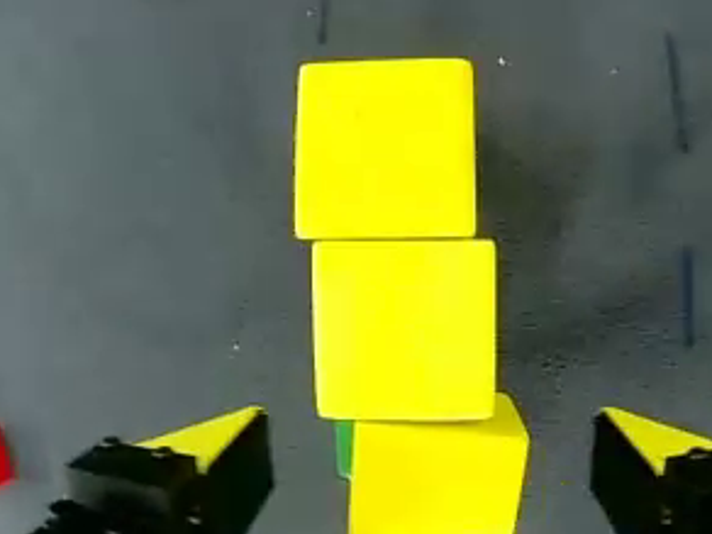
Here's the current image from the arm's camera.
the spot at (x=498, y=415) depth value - 0.093 meters
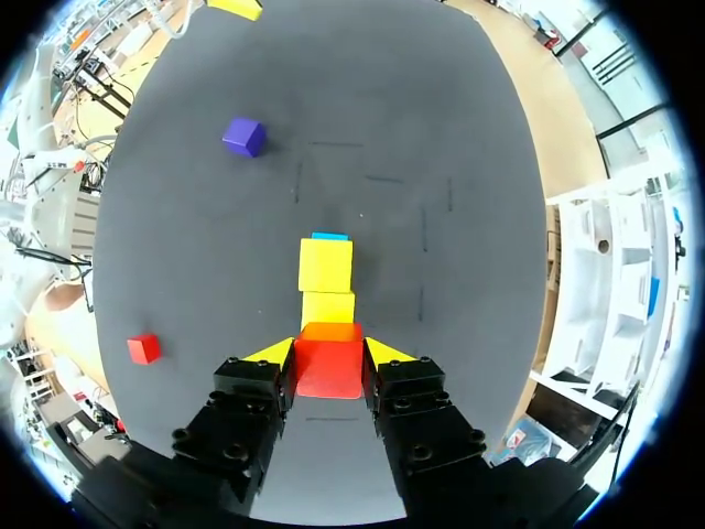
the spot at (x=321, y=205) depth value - 0.224 meters
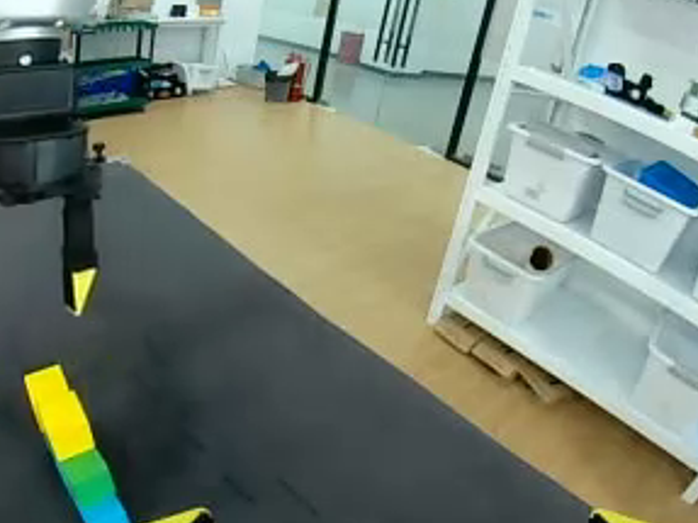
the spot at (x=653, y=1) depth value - 1.386 meters
